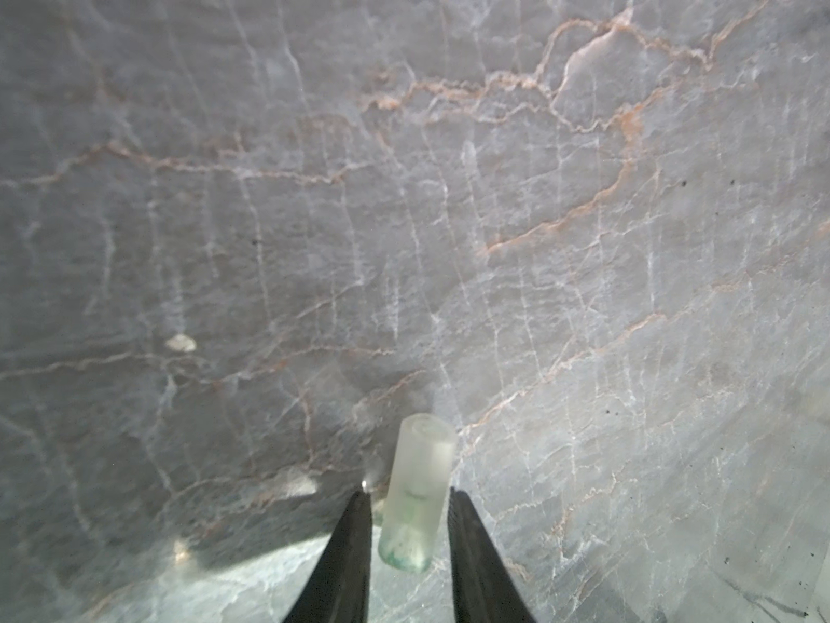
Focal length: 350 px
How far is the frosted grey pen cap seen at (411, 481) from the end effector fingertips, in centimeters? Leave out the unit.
1.1
